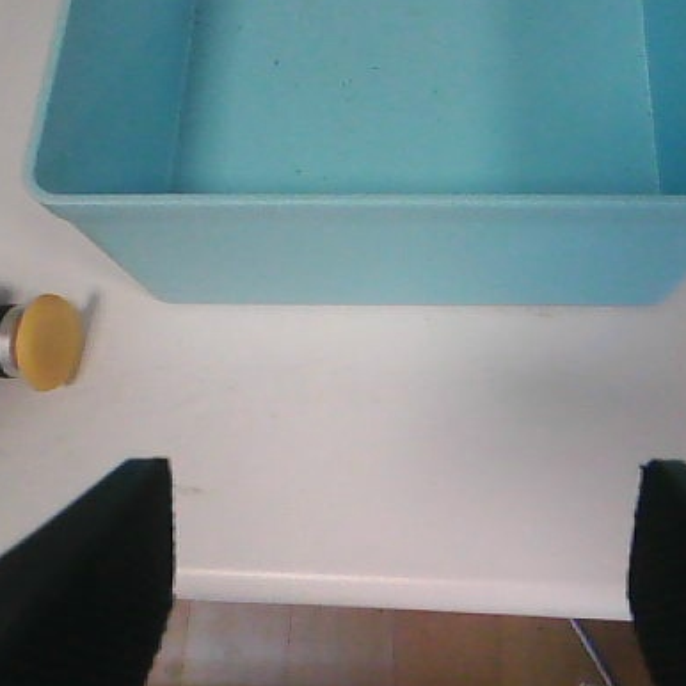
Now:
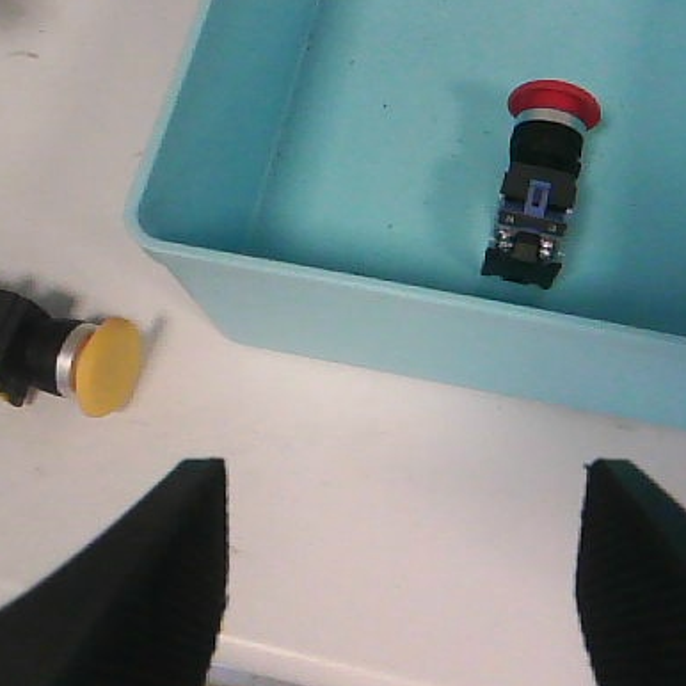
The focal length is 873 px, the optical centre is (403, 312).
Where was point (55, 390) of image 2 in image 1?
[1, 371]
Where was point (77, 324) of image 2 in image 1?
[11, 307]
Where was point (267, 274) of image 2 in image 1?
[168, 209]
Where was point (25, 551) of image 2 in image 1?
out of view
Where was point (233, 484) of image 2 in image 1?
[187, 432]
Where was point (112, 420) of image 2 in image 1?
[63, 394]
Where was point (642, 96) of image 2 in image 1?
[517, 14]
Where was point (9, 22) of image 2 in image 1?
out of view
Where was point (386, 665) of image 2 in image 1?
[357, 569]
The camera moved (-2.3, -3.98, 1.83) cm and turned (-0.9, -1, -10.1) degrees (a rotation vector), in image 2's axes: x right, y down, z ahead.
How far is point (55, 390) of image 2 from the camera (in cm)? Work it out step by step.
In image 1: (1, 371)
Lens distortion: small
Without the rotation = (1, 371) rotated by (0.9, 1, 10.1) degrees = (17, 287)
Parallax in y = 287 - 390 = -103 px
Pixels from centre = 287 - 312 = -25 px
Depth = (focal length * move down - pixels from centre * move ahead) / parallax = (873 * (-3.98) - (-25) * 1.83) / (-103) = (-3474.54 - (-45.75)) / (-103) = -3428.79 / (-103) = 33.3 cm
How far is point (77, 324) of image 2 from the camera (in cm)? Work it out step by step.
In image 1: (11, 307)
Lens distortion: small
Without the rotation = (11, 307) rotated by (0.9, 1, 10.1) degrees = (37, 227)
Parallax in y = 227 - 324 = -97 px
Pixels from centre = 227 - 312 = -85 px
Depth = (focal length * move down - pixels from centre * move ahead) / parallax = (873 * (-3.98) - (-85) * 1.83) / (-97) = (-3474.54 - (-155.55)) / (-97) = -3318.99 / (-97) = 34.2 cm
